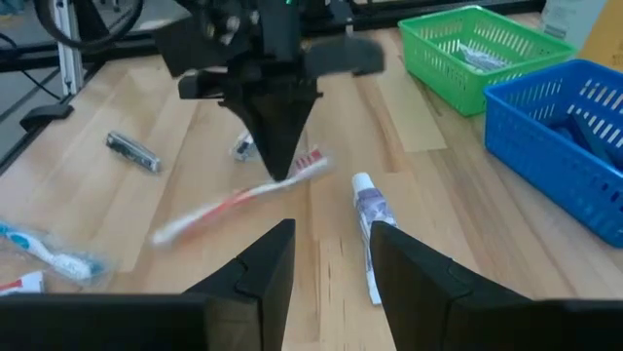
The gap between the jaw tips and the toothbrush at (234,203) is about 0.182 metres.
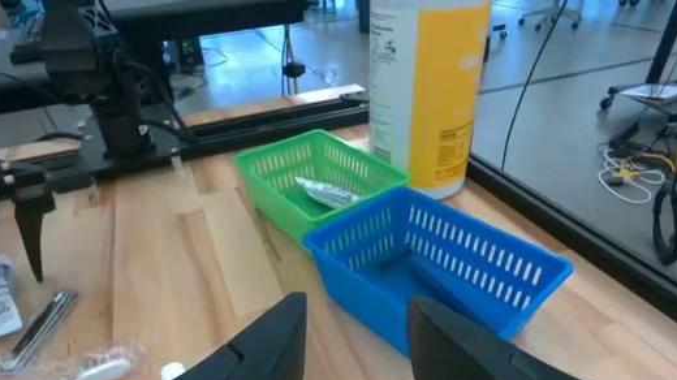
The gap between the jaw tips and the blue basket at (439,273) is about 0.259 metres.
